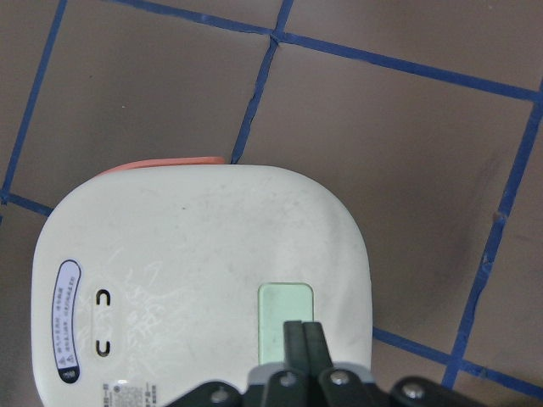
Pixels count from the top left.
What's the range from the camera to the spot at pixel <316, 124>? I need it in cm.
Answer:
37.3 cm.
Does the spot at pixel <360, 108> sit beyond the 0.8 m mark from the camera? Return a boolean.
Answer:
False
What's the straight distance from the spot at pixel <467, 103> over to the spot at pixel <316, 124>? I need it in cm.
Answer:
13.3 cm.
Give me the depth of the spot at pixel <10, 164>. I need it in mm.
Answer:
439 mm.
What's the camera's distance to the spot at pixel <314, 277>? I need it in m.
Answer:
0.182 m.
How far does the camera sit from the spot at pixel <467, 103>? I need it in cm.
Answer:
34.7 cm.
